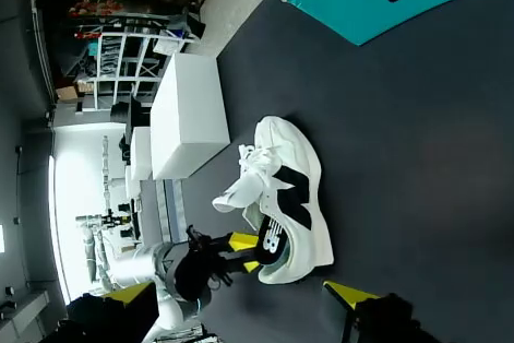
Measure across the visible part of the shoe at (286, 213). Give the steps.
Real size ≈ 23.6 cm
Opposite edges: (245, 147), (319, 266)
Size in the image = √((319 - 245)² + (266 - 147)²) = 140 px
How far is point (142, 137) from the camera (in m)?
1.499
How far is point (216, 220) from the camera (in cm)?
72.1
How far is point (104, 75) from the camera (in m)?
3.000
